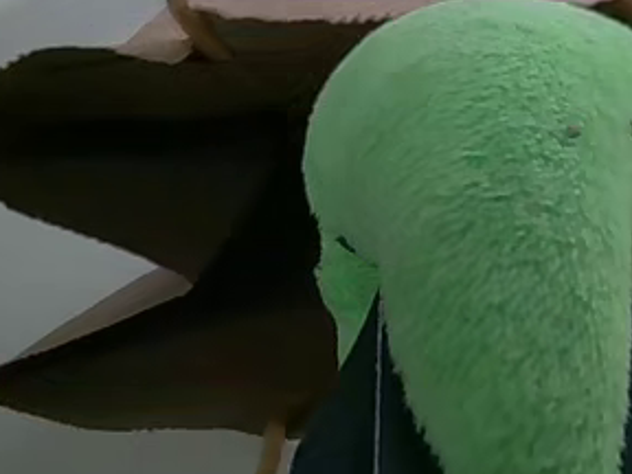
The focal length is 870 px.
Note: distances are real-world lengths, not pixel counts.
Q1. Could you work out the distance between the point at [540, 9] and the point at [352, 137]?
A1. 2.3 centimeters

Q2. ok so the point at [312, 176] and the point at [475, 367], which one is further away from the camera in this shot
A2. The point at [312, 176]

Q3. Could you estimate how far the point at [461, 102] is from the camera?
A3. 7.6 centimeters

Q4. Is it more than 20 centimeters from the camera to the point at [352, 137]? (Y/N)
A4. N

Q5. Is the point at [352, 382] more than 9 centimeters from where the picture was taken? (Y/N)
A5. N

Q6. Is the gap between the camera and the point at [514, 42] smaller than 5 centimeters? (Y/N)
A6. N

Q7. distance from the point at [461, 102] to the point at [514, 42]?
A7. 1.0 centimeters

